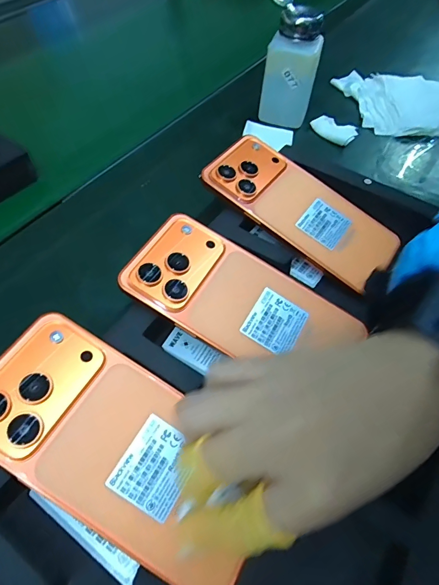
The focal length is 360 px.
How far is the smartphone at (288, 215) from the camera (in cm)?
29.5
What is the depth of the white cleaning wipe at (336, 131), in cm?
40.9
